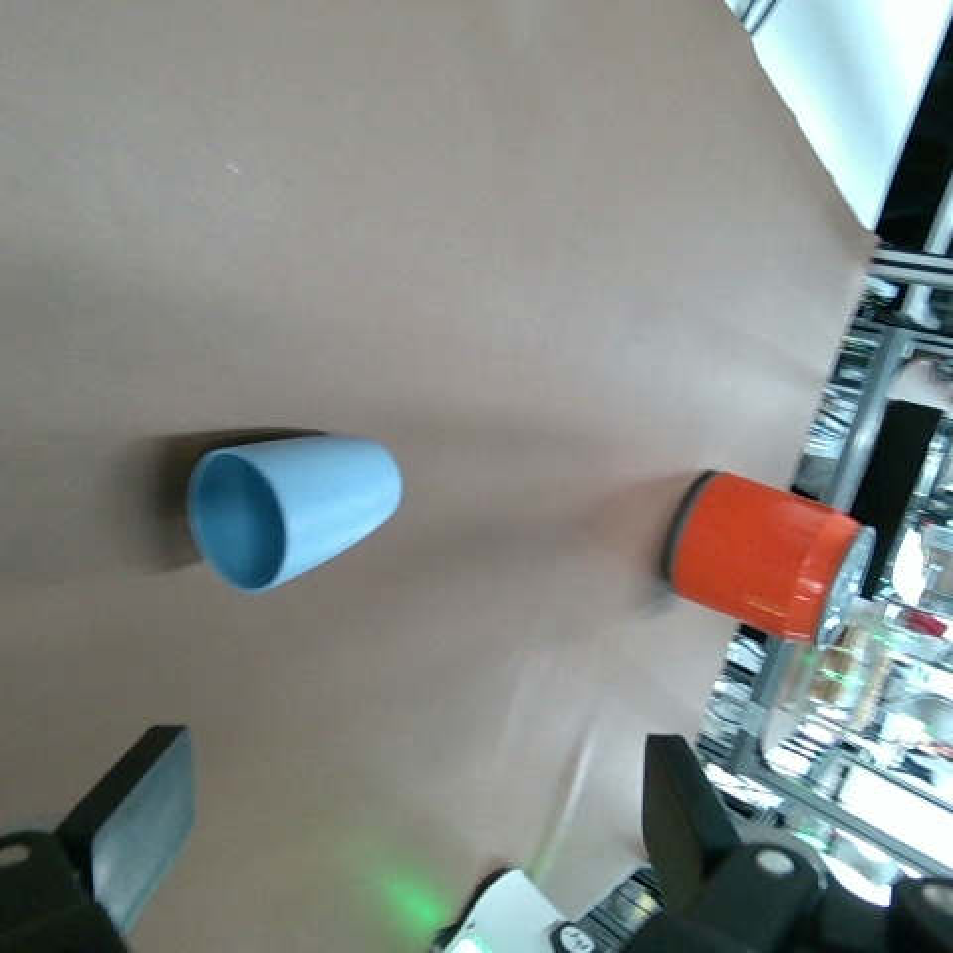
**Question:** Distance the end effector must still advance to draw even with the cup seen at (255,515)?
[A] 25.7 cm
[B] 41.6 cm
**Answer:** A

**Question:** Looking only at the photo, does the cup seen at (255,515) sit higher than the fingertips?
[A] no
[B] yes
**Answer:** B

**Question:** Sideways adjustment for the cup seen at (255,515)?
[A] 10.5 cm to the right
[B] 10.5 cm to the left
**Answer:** B

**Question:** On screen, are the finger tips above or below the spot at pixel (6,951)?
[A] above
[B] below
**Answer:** A

